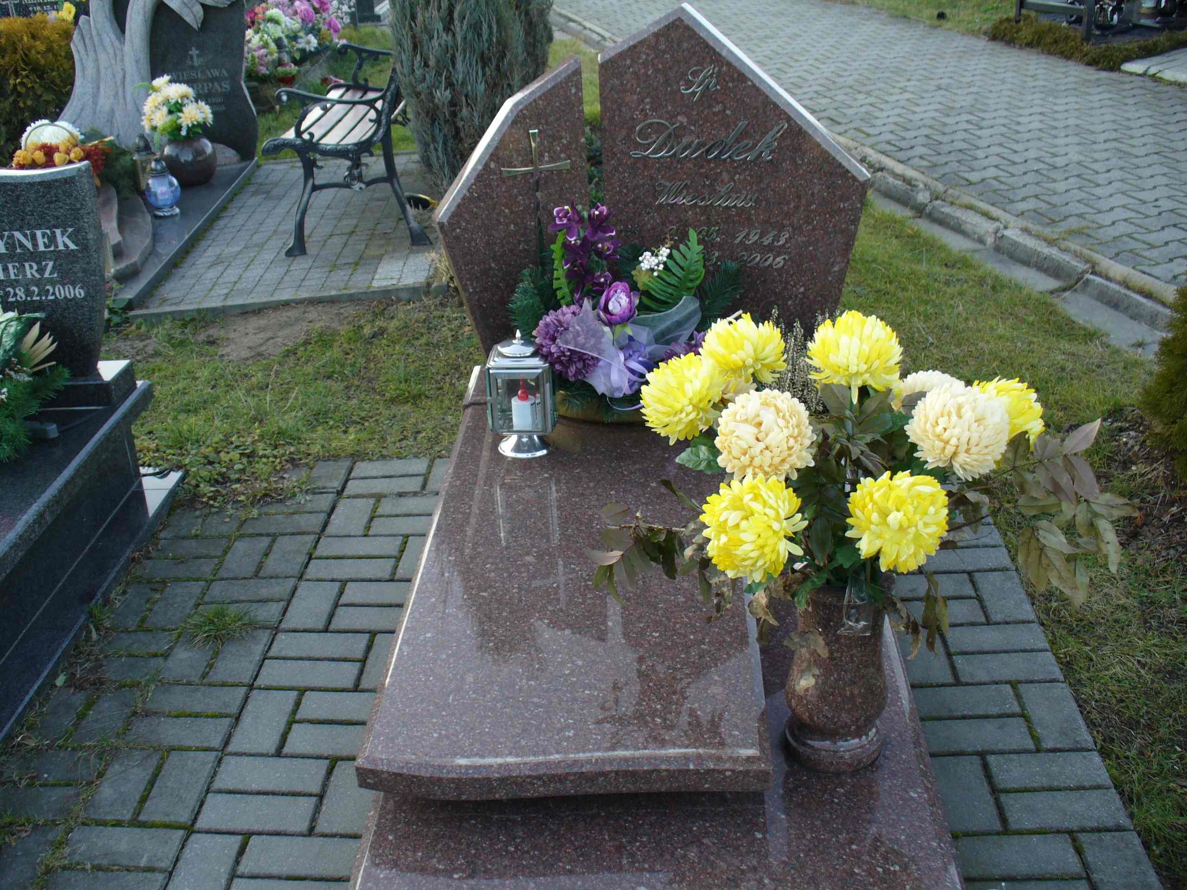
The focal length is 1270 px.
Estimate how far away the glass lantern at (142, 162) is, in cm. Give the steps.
Edges: (141, 133), (141, 192)
True size: about 27.4 cm
Size in pixels = 192 - 133 = 59 px
Depth = focal length * true size / size in pixels = 1270 * 27.4 / 59 = 589.8 cm
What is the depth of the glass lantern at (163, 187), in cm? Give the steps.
Edges: (163, 160), (158, 218)
True size: about 25.1 cm
Size in pixels = sqrt((163 - 158)^2 + (218 - 160)^2) = 58 px
Depth = focal length * true size / size in pixels = 1270 * 25.1 / 58 = 549.6 cm
